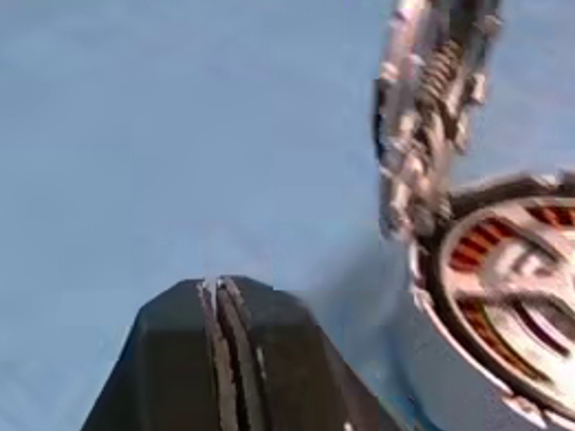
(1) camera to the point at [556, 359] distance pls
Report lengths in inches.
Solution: 7.9 inches
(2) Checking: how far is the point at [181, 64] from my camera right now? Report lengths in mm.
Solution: 345 millimeters
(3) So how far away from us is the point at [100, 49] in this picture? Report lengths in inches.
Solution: 13.6 inches
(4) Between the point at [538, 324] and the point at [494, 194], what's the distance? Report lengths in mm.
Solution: 44 millimeters
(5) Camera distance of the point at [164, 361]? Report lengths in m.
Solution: 0.078 meters
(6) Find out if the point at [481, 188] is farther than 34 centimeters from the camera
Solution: nope
